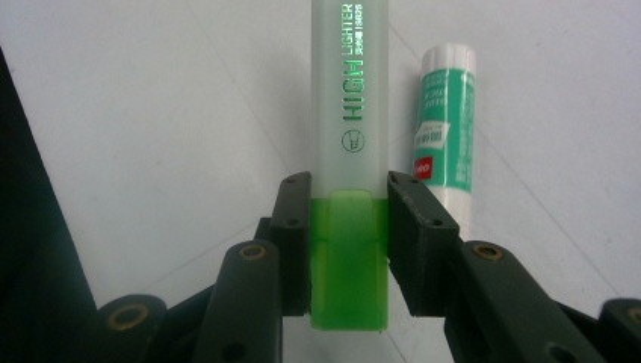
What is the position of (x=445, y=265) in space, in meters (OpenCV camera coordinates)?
(0.028, 0.019, 0.072)

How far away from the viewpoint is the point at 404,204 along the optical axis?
0.261ft

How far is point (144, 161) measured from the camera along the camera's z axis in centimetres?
16.9

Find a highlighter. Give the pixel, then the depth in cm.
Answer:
(348, 114), 8.5 cm

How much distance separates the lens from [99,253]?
0.516ft

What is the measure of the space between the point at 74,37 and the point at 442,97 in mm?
212

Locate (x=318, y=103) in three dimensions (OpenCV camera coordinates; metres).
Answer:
(0.000, -0.020, 0.086)

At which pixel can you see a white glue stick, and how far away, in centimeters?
(445,127), 14.0 centimeters

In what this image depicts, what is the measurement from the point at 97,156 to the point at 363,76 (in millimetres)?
155

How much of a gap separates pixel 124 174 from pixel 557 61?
0.771ft

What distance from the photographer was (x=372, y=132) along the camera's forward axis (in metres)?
0.085

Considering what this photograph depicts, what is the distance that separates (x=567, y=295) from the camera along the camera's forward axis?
0.141m

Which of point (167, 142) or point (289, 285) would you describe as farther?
point (167, 142)

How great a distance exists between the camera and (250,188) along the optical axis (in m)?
0.162

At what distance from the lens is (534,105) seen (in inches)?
6.59

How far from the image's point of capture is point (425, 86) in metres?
0.152

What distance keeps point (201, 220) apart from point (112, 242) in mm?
45

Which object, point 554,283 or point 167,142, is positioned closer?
point 554,283
